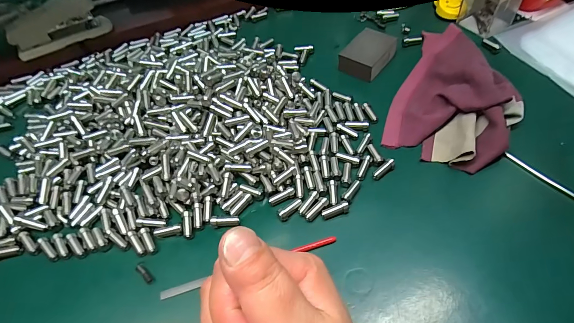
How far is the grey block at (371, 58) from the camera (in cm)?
43.4
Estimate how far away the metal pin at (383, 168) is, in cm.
34.4
